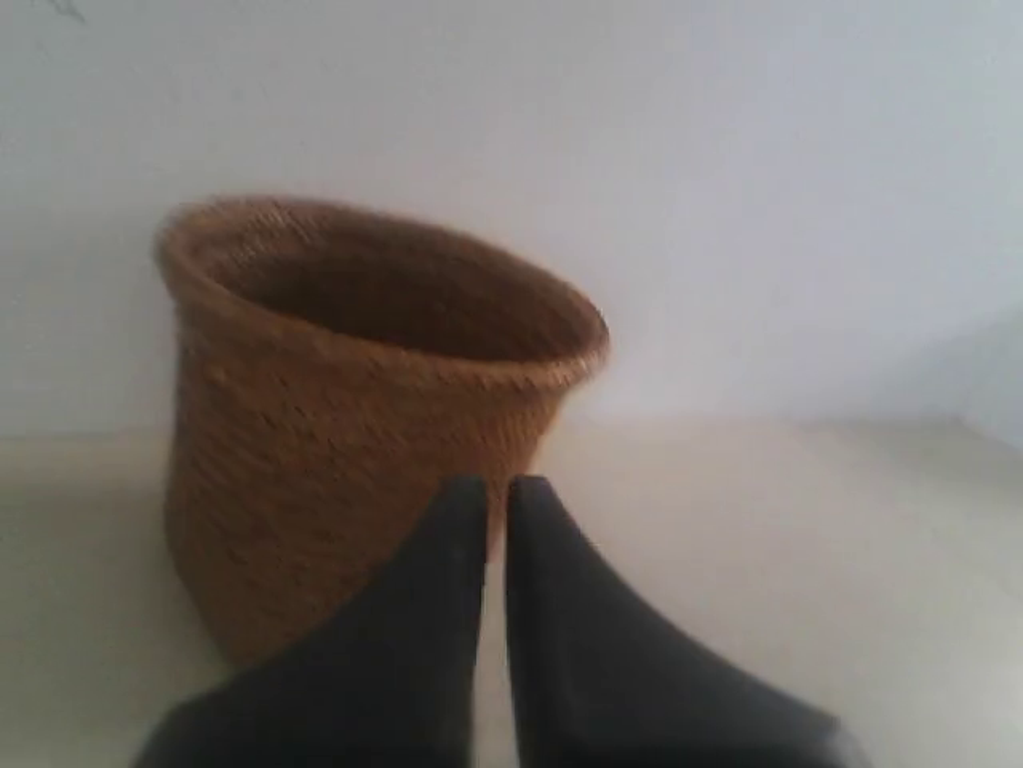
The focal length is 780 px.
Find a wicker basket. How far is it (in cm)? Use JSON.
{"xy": [371, 356], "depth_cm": 36.0}
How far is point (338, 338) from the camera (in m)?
0.360
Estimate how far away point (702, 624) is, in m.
0.602
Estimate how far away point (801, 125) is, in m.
0.722
